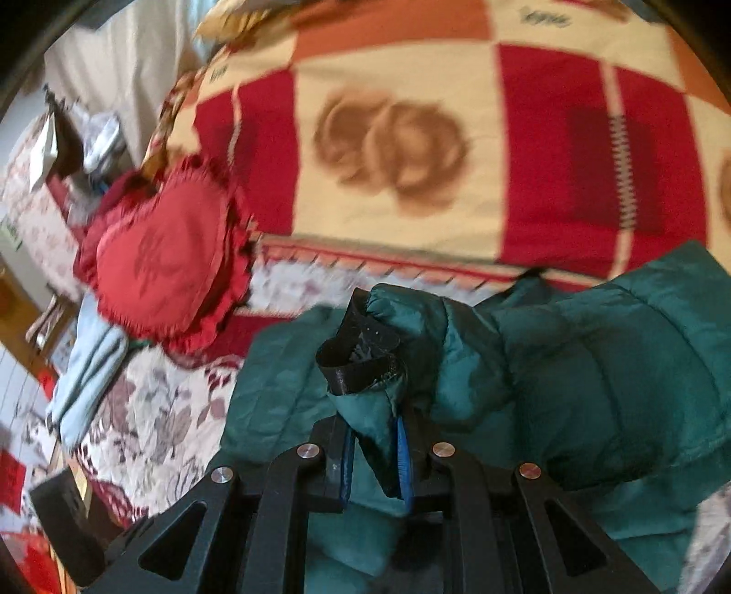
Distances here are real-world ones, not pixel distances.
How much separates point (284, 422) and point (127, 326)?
1.526ft

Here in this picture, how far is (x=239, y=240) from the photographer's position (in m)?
0.420

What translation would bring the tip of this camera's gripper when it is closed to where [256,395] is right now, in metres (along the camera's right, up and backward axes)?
(-0.108, -0.032, -0.122)

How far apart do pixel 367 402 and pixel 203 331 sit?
0.483m

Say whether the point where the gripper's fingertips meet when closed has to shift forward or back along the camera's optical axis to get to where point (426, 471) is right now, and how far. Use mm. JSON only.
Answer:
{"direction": "back", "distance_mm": 60}

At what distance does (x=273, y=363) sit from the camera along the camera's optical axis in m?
0.268

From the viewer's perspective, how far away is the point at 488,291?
280mm

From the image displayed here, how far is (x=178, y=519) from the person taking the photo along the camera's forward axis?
1.75 inches

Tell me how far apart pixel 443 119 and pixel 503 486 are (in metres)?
0.312

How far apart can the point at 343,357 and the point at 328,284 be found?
0.286 metres

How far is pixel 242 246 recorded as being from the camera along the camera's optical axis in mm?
423

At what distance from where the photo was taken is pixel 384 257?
1.054 ft

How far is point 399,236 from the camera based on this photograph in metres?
0.303

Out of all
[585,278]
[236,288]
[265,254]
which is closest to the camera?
[585,278]

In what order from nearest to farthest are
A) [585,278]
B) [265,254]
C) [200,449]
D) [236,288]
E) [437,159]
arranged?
[585,278] → [437,159] → [200,449] → [265,254] → [236,288]

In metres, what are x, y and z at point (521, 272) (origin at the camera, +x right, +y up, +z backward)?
(0.153, 0.051, -0.248)

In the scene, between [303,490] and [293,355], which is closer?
[303,490]

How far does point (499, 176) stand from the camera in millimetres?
228

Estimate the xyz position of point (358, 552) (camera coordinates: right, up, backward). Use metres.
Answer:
(-0.006, -0.148, -0.139)

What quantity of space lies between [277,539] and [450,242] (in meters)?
0.287

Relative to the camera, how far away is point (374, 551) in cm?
13.6

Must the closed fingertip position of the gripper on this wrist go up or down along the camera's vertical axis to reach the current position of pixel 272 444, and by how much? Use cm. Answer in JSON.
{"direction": "down", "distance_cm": 6.6}

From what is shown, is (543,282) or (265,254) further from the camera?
(265,254)

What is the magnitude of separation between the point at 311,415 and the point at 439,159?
27.4 centimetres

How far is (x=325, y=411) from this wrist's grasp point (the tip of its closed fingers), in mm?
95

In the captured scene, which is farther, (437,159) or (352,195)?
(352,195)

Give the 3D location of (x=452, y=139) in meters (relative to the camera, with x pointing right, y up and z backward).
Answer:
(0.087, 0.191, -0.237)
